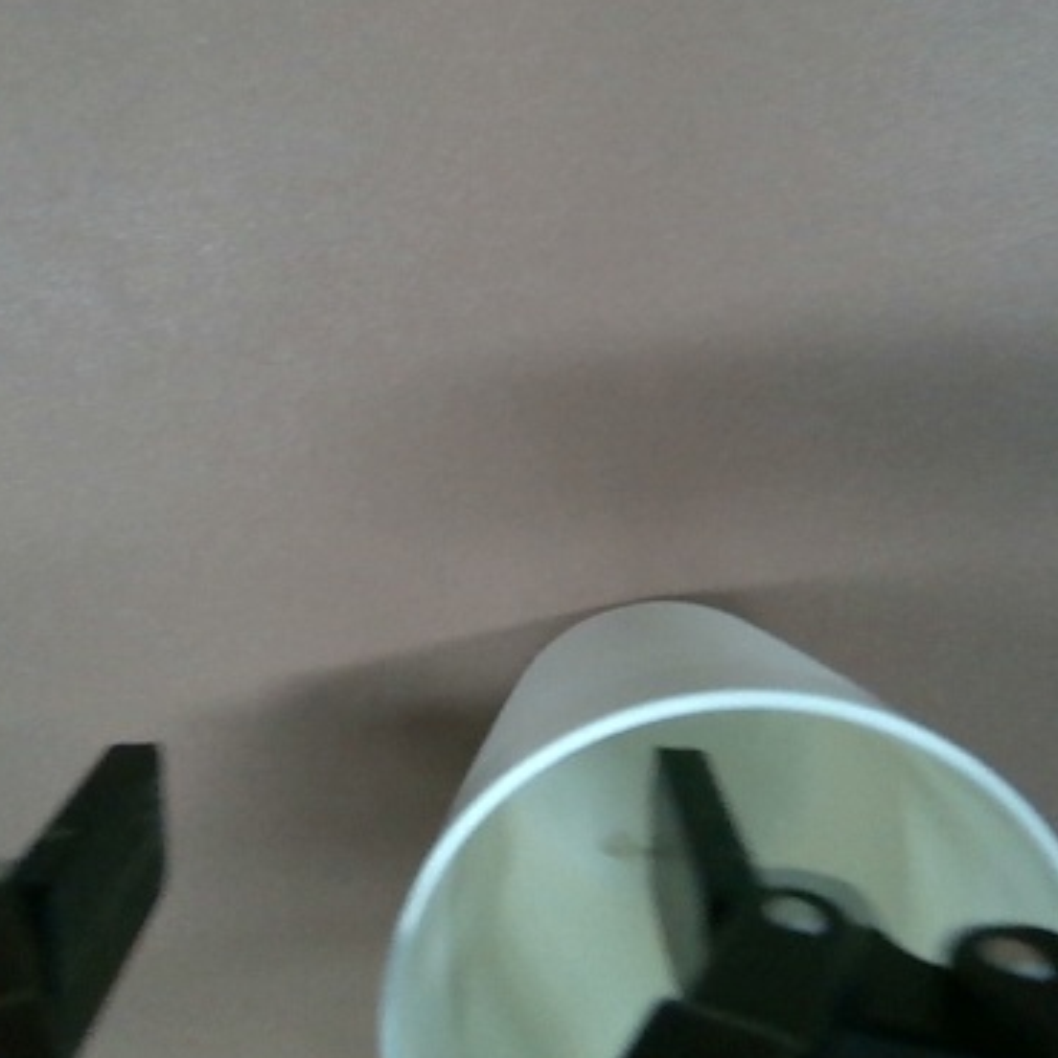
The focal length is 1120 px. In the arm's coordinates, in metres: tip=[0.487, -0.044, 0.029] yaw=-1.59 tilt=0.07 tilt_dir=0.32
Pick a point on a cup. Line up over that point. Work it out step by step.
Cup: at (527, 973)
Where the gripper would land: (404, 833)
Error right in the picture ≈ 0.018 m
Error up in the picture ≈ -0.028 m
Picture right, in the arm's axes = (cos(yaw), sin(yaw)) = (cos(-1.59), sin(-1.59)) = (-0.019, -1.000)
Picture up, in the arm's axes = (-sin(yaw), cos(yaw)) = (1.000, -0.019)
Move = error right × picture right + error up × picture up = 0.018 × (-0.019, -1.000) + (-0.028) × (1.000, -0.019) = (-0.028, -0.017) m
New position = tip + move = (0.487, -0.044) + (-0.028, -0.017) = (0.459, -0.061) m
Distance to move = √((-0.028)² + (-0.017)²) = 0.033 m
Lined up to begin with (within 0.02 m)? 0.033 ≥ 0.02, so no
